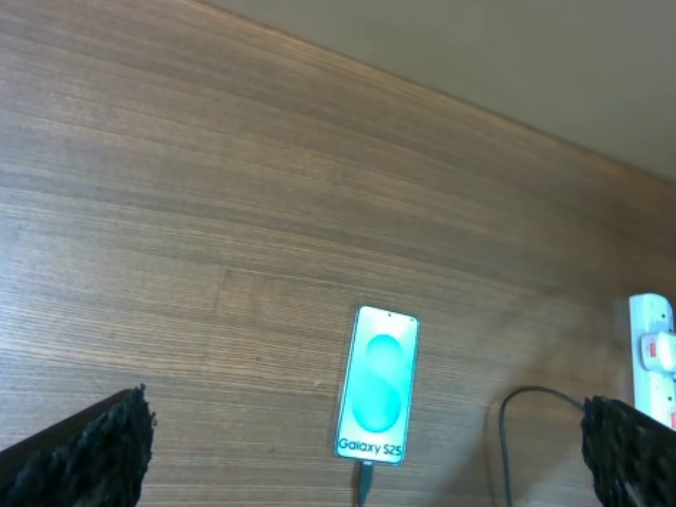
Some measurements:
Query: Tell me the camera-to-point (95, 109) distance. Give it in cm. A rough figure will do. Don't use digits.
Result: Forty-five centimetres
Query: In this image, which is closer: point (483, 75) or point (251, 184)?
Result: Point (251, 184)
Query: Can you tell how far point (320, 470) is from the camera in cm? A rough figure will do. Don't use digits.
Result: Forty-three centimetres
